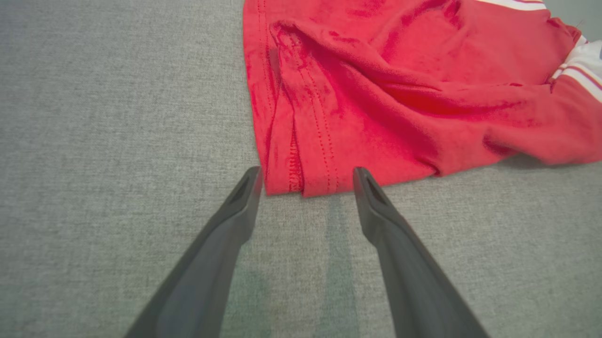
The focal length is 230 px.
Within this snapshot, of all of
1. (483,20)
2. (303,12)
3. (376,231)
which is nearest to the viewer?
(376,231)

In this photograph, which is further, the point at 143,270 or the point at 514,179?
the point at 514,179

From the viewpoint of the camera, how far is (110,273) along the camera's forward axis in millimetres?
96

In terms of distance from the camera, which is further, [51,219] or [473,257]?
[473,257]

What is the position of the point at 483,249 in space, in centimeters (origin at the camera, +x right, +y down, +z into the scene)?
(10.7, 5.1, 13.3)

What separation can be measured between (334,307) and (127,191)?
113 mm

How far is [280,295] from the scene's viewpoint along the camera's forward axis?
106 millimetres

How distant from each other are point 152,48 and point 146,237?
11.8cm

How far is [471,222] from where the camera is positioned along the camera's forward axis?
138 mm

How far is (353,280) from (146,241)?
0.325ft

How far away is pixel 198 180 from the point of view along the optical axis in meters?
0.117

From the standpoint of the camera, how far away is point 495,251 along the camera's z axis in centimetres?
13.4

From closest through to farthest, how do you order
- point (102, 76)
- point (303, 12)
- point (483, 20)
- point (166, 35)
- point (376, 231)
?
1. point (376, 231)
2. point (102, 76)
3. point (166, 35)
4. point (303, 12)
5. point (483, 20)

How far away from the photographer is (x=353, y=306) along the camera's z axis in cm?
11.0

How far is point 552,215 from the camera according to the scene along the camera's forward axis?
0.153m

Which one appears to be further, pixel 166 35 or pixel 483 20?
pixel 483 20

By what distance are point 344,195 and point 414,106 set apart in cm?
8.1

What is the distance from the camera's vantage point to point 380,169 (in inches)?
5.38

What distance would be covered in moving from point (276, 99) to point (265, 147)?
0.033 metres

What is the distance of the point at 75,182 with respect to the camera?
0.106m

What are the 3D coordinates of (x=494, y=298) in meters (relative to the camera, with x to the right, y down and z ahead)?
(0.108, 0.076, 0.125)

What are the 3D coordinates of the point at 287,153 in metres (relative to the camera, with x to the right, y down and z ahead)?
(-0.008, -0.005, 0.128)

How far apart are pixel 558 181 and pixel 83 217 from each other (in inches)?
11.82
